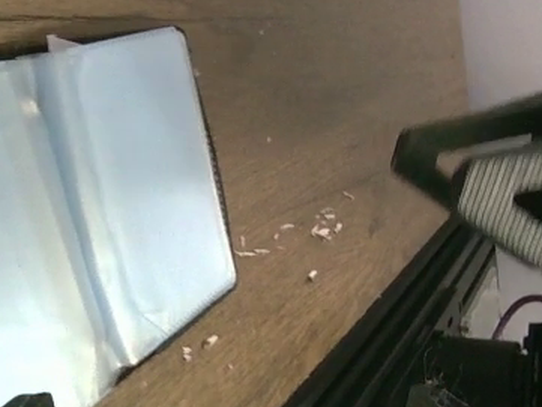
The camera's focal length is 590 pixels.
How far does the camera sit from point (295, 152) (mm)? No need to be exact. Leave out the unit. Answer: 296
How far does the camera sit from point (122, 93) (mm)? No need to be exact. Leave out the unit. Answer: 175
How far does the camera sit from point (128, 368) (mm)? No need to be exact. Leave out the unit. Answer: 185
